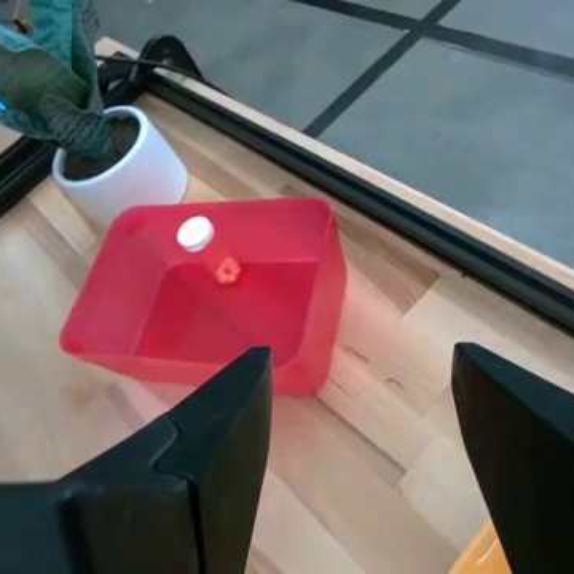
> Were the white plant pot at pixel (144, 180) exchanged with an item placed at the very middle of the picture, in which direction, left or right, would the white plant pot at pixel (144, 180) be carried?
right
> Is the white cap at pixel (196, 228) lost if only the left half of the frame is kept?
no
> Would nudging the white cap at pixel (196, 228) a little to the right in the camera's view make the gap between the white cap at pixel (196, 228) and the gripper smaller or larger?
smaller
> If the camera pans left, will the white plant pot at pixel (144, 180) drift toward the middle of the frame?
yes
